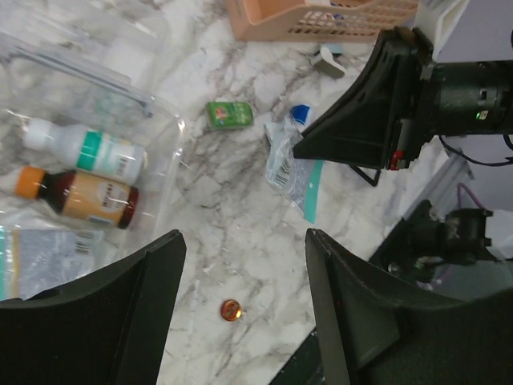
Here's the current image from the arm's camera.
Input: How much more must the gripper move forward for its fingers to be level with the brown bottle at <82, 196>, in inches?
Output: 4 inches forward.
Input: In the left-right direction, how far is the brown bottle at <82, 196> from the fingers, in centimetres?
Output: Approximately 15 centimetres left.
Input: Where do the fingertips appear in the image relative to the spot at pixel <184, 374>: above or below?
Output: In the image, the fingertips are above the spot at pixel <184, 374>.
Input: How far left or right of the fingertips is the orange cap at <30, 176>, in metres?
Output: 0.19 metres left, approximately.
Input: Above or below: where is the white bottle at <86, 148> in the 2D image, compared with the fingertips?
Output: In the 2D image, the white bottle at <86, 148> is above the fingertips.
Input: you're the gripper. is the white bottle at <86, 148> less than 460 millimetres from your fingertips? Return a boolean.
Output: True
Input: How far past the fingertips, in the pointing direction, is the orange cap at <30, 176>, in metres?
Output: I'd say 0.11 metres.
